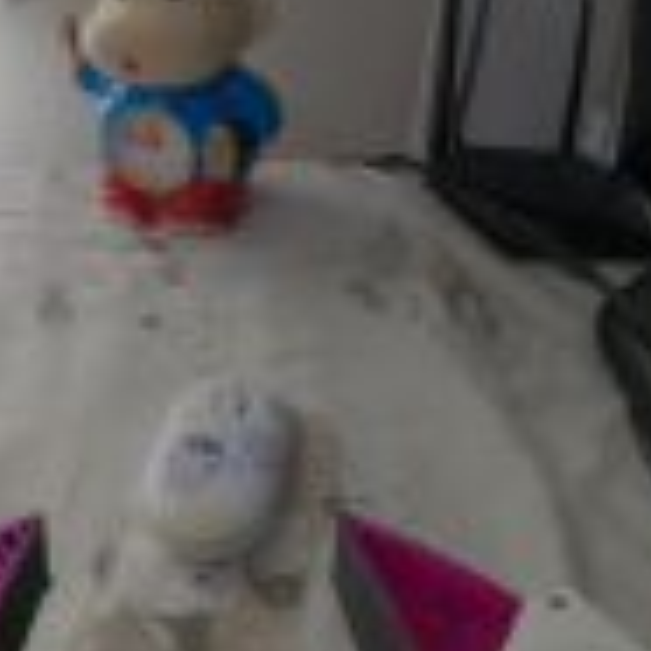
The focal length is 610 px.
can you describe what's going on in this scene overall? a gripper with bright magenta pads is reaching over a surface covered in a pale patterned cloth. a whitish computer mouse with printed designs sits near the gripper, and a colourful figurine with a clock face stands further back. some black objects are off to the right.
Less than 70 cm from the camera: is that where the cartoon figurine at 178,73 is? yes
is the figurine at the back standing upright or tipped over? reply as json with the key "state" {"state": "upright"}
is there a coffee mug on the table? no, there isn't one
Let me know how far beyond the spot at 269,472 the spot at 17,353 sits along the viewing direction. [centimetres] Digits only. 4.8
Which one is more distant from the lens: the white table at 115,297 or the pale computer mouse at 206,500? white table
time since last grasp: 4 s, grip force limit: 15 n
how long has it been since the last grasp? 4 s
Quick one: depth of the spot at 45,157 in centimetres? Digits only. 72.6
